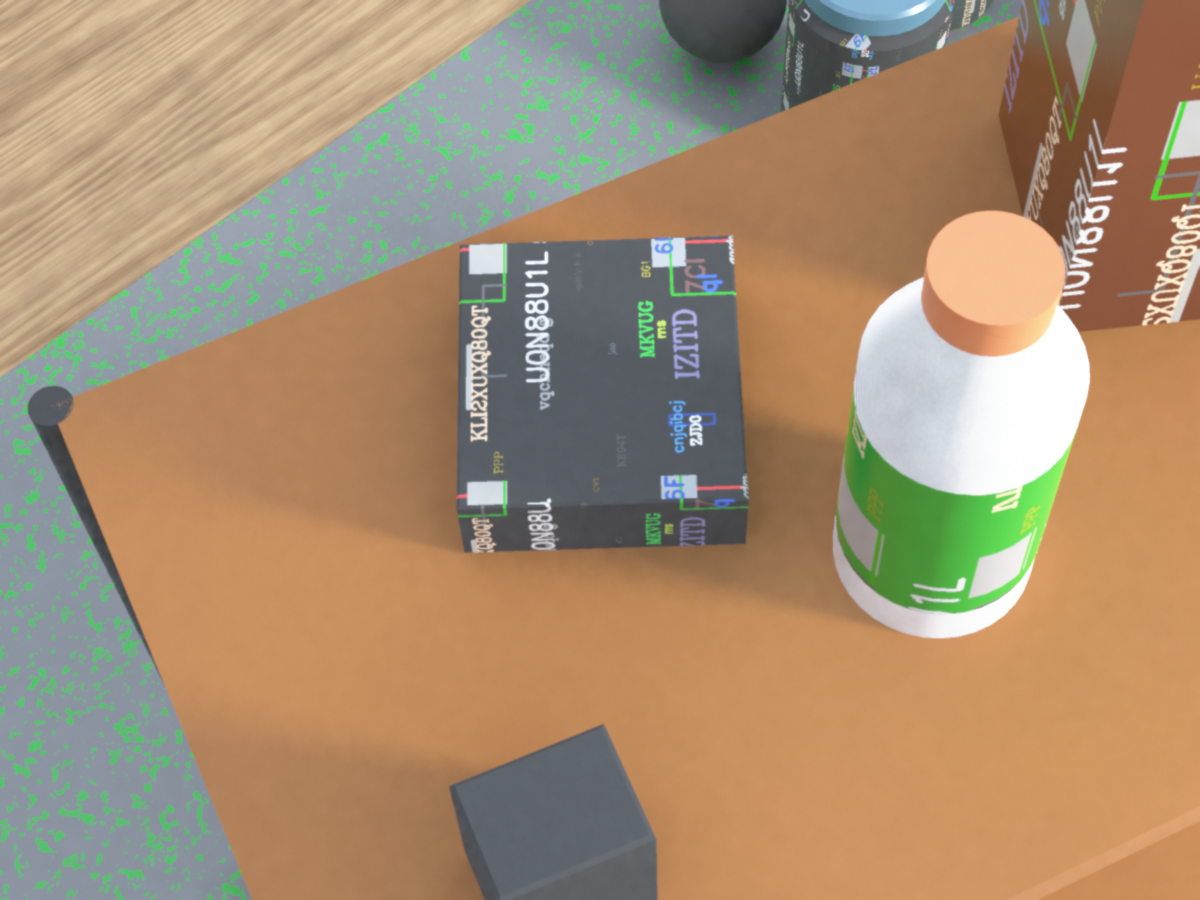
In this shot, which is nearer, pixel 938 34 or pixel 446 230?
pixel 938 34

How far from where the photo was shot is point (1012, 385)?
0.499 m

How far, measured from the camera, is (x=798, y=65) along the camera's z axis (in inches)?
42.71

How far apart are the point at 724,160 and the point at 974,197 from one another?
0.247ft

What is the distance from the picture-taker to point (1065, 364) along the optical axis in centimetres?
50.8

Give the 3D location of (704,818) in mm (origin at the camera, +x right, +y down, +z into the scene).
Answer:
(27, 94, 571)

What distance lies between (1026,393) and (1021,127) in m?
0.168

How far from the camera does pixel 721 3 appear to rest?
3.699 ft

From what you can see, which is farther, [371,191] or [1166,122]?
[371,191]

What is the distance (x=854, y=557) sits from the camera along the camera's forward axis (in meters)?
0.581

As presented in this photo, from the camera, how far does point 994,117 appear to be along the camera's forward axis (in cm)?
67.7

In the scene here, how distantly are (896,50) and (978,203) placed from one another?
401 millimetres

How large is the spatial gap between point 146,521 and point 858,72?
54.4 cm

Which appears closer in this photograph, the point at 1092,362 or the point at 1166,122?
the point at 1166,122

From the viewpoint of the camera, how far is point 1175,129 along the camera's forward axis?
1.827 feet

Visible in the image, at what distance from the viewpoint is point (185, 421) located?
632mm

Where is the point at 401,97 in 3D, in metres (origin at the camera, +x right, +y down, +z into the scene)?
(-0.104, -0.185, 1.175)
